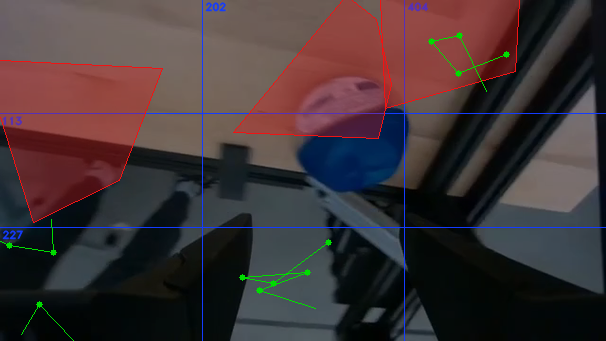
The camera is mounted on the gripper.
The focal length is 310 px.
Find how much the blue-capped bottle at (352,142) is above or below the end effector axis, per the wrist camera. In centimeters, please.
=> 1.2 centimeters up.
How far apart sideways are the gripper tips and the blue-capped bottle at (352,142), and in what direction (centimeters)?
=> 1.8 centimeters right.
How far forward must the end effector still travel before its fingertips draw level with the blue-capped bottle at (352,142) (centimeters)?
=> 7.0 centimeters.
